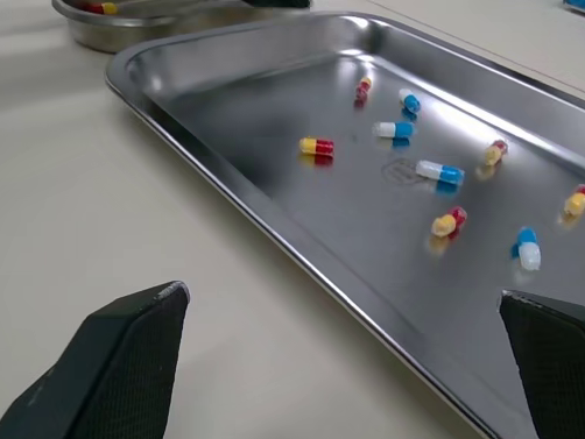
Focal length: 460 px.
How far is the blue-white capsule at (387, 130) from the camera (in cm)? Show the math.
Real span ≈ 2.3 cm
Endpoints: (373, 130), (414, 130)
Span in pixels = 414 - 373 = 41 px
Distance from the camera = focal length × real span / span in pixels = 460 × 2.3 / 41 = 25.8 cm
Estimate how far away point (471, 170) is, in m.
0.24
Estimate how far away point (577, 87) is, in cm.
33.1
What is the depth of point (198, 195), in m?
0.20
